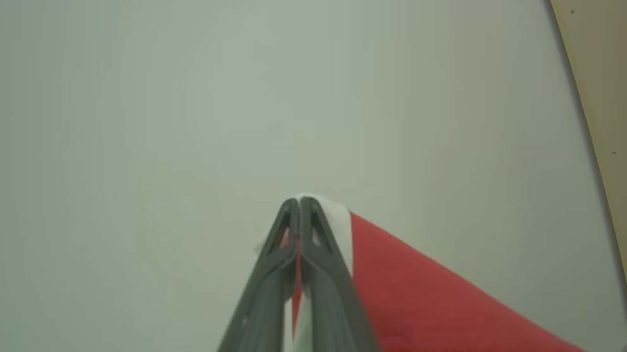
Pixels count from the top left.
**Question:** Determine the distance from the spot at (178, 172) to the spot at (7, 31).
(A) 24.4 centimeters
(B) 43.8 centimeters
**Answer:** (A)

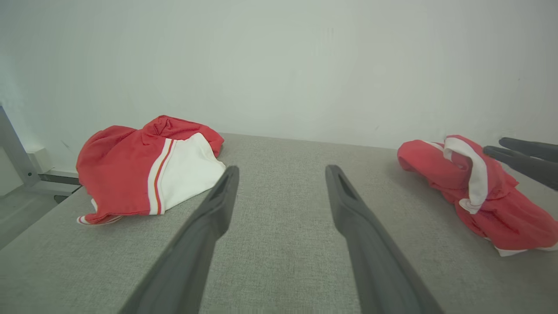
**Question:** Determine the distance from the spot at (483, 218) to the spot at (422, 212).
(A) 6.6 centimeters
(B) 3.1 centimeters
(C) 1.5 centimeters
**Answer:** (A)

